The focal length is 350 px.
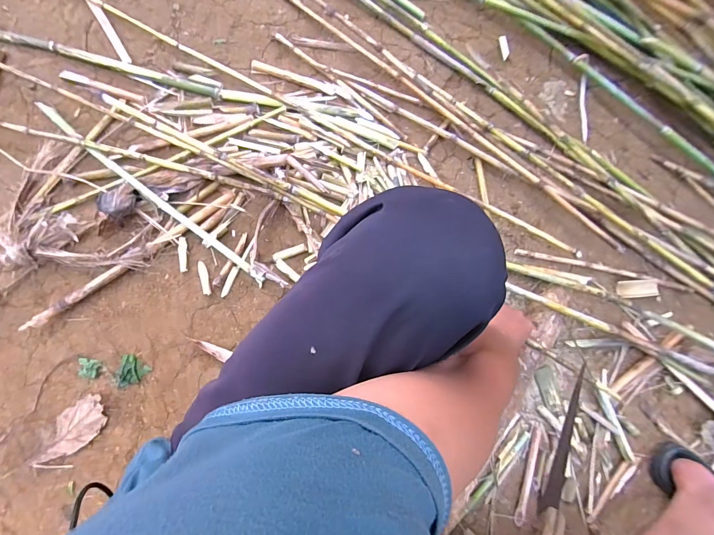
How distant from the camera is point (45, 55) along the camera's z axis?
727mm

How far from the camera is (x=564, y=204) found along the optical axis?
703mm

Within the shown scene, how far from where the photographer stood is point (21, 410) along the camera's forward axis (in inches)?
24.82

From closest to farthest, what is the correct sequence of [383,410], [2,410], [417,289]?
1. [383,410]
2. [417,289]
3. [2,410]

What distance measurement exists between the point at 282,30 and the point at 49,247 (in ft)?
2.126

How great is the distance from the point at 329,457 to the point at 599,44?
96.4 cm

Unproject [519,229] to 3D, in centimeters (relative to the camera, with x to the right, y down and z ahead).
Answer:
(33.4, -7.9, 72.1)

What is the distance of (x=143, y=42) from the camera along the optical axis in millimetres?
755

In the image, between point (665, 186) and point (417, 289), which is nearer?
point (417, 289)

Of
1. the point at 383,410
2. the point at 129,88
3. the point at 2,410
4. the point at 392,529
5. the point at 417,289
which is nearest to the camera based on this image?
the point at 392,529

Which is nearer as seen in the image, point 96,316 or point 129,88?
point 96,316

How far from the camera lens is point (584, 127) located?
30.73 inches

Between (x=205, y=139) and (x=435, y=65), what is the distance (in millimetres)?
519

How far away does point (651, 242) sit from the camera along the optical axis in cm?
68.5

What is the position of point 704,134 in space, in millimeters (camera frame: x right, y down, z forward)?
(751, -287, 757)

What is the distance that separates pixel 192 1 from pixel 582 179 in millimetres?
952

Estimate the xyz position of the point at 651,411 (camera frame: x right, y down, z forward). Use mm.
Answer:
(585, 286, 695)

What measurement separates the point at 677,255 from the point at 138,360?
1.067m

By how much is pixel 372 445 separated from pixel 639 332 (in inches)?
31.87

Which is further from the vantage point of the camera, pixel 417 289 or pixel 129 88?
pixel 129 88

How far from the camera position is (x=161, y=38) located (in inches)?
29.40

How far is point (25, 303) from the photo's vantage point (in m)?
0.662

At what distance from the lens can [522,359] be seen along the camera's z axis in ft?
2.076
